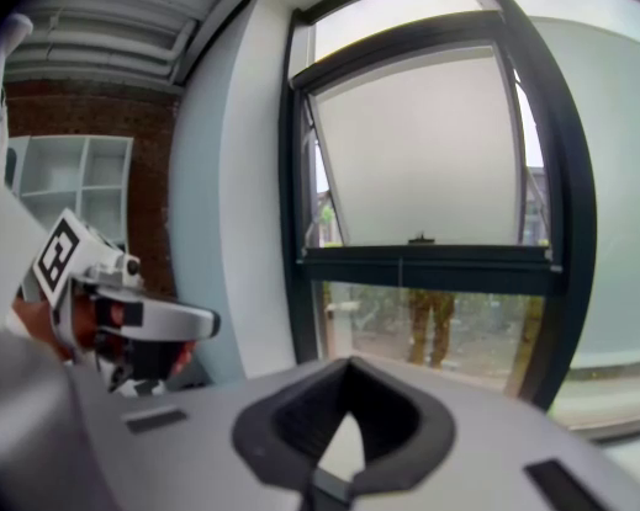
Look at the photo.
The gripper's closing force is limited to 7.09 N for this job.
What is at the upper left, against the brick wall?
It is a white shelving unit with open compartments.

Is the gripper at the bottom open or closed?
The dark fingers meet at the tip with a gap behind them, so it looks closed.

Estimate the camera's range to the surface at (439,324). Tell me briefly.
Depth: 63.2cm.

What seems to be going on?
Someone seems to be moving a gripper near a window, but the exact task isn't clear.

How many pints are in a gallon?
There are 8 pints in a gallon.

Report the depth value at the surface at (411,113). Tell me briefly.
56.2cm, roughly.

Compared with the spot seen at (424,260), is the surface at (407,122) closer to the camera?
No.

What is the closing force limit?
The closing force is limited to 7.09 N.

